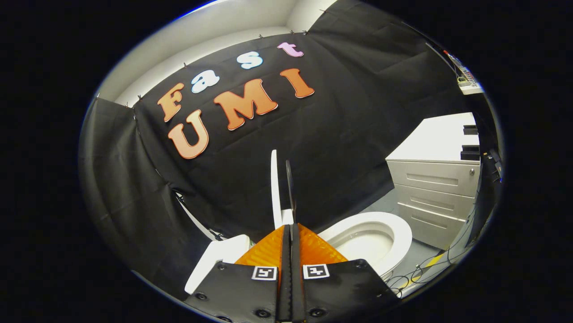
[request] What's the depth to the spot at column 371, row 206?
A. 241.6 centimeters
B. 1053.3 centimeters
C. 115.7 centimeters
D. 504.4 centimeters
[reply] C
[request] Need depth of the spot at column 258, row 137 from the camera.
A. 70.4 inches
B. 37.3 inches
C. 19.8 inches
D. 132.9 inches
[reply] B
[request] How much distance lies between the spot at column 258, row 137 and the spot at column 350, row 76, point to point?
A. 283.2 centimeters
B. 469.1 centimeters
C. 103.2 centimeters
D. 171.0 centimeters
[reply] C
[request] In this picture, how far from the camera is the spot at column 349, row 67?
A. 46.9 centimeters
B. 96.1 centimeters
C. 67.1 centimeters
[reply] B
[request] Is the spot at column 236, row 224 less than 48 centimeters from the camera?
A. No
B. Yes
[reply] A
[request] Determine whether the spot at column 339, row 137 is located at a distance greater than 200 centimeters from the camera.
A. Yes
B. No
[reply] B
